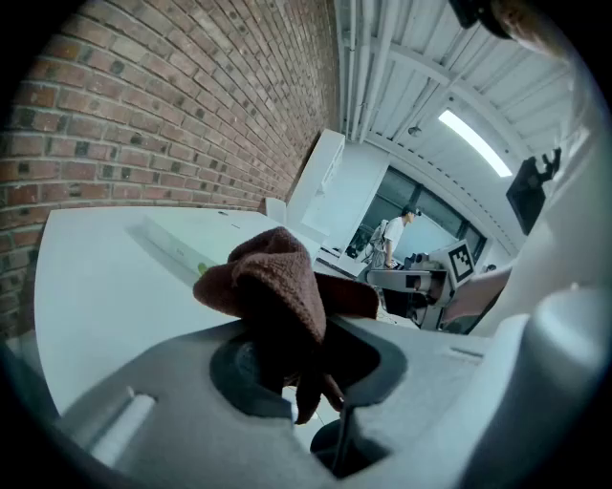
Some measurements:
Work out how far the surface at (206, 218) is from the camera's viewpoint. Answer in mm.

563 mm or so.

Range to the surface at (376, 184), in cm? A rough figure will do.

It's 262 cm away.

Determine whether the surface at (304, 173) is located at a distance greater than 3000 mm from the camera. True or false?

false

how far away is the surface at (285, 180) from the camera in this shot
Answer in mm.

Roughly 1463 mm from the viewpoint.

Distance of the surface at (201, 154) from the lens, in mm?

That's 502 mm.

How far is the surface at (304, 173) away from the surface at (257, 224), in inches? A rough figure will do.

Estimated: 42 in.

